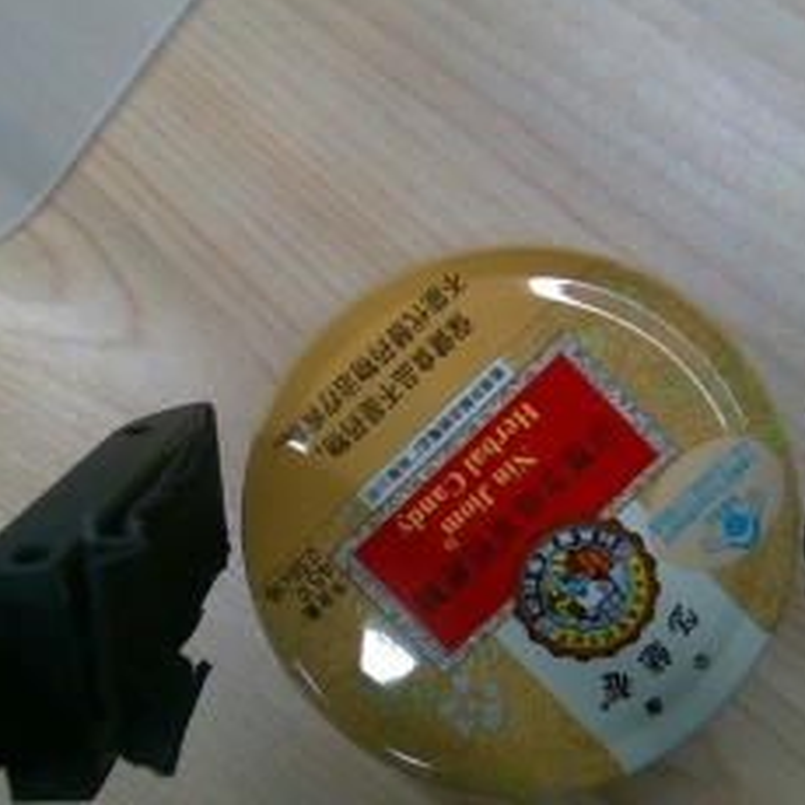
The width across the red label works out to 1.5 cm.
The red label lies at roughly 9.3 cm from the camera.
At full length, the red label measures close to 3.5 cm.
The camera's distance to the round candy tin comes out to 9.3 cm.
